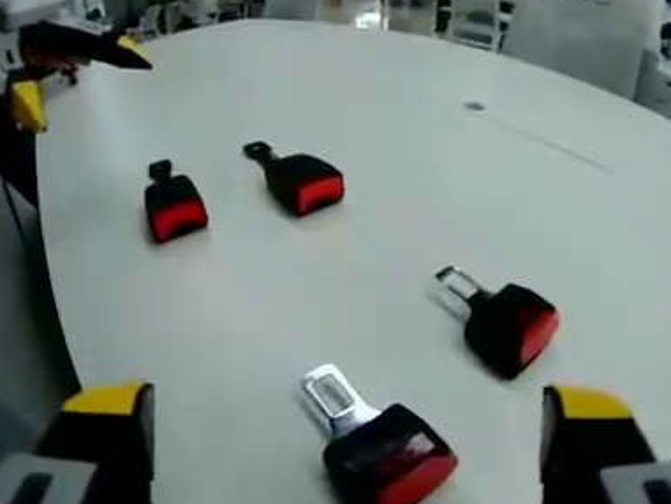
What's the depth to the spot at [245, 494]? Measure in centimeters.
15.0cm

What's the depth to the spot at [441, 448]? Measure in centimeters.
14.6cm

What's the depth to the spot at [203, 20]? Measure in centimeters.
417.8cm

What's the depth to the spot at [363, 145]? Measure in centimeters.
42.6cm

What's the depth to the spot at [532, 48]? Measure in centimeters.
87.6cm

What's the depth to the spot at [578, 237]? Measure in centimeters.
30.1cm

